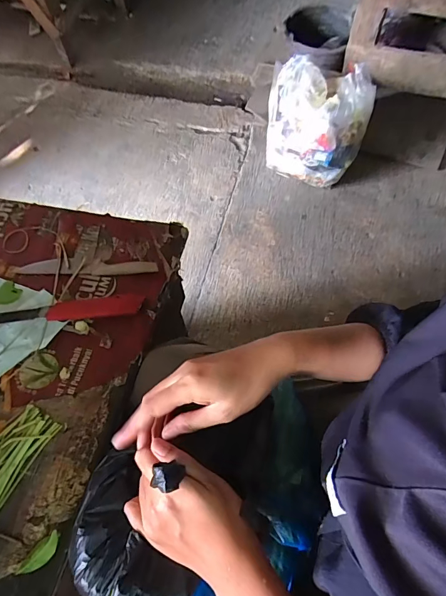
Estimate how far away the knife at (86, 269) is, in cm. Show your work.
Opposite edges: (15, 268), (158, 270)
Real size across the line of sight ≈ 21.7 cm
Size in pixels = sqrt((158 - 15)^2 + (270 - 268)^2) = 143 px
Focal length ≈ 380 px
Depth = focal length * real size / size in pixels = 380 * 21.7 / 143 = 57.7 cm
